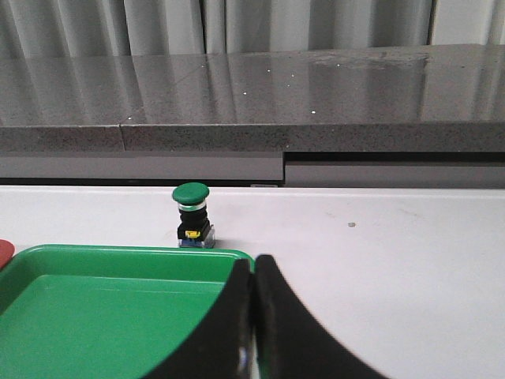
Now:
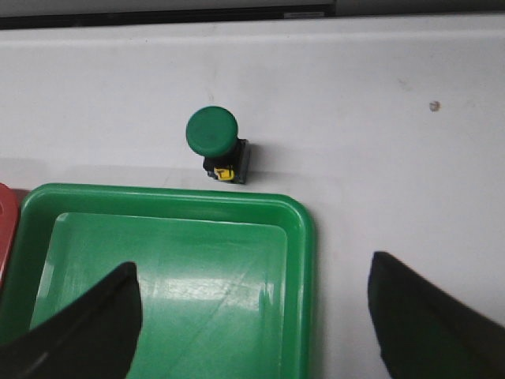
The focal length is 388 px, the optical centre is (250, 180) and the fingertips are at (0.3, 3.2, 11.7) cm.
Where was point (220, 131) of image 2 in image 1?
[196, 191]
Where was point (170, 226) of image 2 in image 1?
[136, 283]
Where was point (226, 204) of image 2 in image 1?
[187, 258]
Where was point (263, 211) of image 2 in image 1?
[217, 264]
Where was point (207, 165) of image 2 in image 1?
[181, 229]
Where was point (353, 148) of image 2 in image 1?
[293, 242]
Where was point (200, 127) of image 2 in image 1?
[183, 189]
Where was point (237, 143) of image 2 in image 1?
[207, 219]
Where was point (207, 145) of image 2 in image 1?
[185, 195]
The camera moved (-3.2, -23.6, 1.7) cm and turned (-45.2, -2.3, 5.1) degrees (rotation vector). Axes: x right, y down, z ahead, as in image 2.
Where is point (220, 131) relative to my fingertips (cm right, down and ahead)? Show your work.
Match in image 1: (196, 191)
Lens distortion: small
Corrected for the turn = (196, 191) rotated by (45.2, 2.3, -5.1) degrees = (180, -180)
Parallax in y = -180 - 131 = -311 px
Pixels from centre = -180 - 180 = -360 px
Depth = (focal length × move down - pixels from centre × move ahead) / parallax = (388 × (-23.6) - (-360) × 1.7) / (-311) = (-9156.8 - (-612)) / (-311) = -8544.8 / (-311) = 27.5 cm
Right of the camera = (x - centre x) × depth / focal length = (220 - 250) × 27.5 / 388 = -2.1 cm
Down from the camera = (y - centre y) × depth / focal length = (131 - 180) × 27.5 / 388 = -3.5 cm
Offset = (right, down, depth) - fingertips = (-2.1, -3.5, 27.5) - (0.3, 3.2, 11.7) = (-2.4, -6.7, 15.8) cm
Between the fingers? no
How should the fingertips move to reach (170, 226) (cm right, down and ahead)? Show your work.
Match in image 1: (136, 283)
Lens distortion: small
Corrected for the turn = (136, 283) rotated by (45.2, 2.3, -5.1) degrees = (137, -35)
Parallax in y = -35 - 226 = -261 px
Pixels from centre = -35 - 180 = -215 px
Depth = (focal length × move down - pixels from centre × move ahead) / parallax = (388 × (-23.6) - (-215) × 1.7) / (-261) = (-9156.8 - (-365.5)) / (-261) = -8791.3 / (-261) = 33.7 cm
Right of the camera = (x - centre x) × depth / focal length = (170 - 250) × 33.7 / 388 = -6.9 cm
Down from the camera = (y - centre y) × depth / focal length = (226 - 180) × 33.7 / 388 = 4.0 cm
Offset = (right, down, depth) - fingertips = (-6.9, 4.0, 33.7) - (0.3, 3.2, 11.7) = (-7.2, 0.8, 22.0) cm
Between the fingers? no
